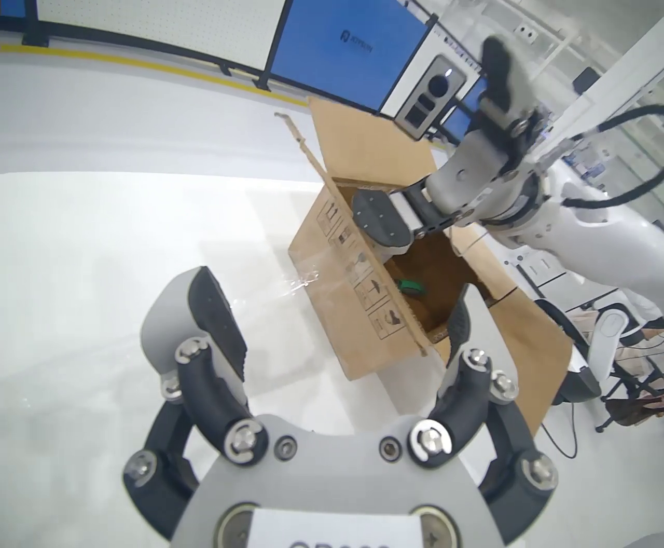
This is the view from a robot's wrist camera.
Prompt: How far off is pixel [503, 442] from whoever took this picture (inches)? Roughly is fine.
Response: It's roughly 3 in from the lens.

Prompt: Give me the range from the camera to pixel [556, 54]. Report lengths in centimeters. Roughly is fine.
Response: That's 411 cm.

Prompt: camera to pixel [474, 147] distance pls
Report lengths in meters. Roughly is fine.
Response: Roughly 0.17 m.

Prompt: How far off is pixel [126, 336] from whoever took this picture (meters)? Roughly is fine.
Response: I'd say 0.26 m.

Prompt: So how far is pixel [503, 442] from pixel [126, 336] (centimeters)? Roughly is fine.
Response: Close to 34 cm.

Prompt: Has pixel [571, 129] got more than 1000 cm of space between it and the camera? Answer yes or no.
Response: no

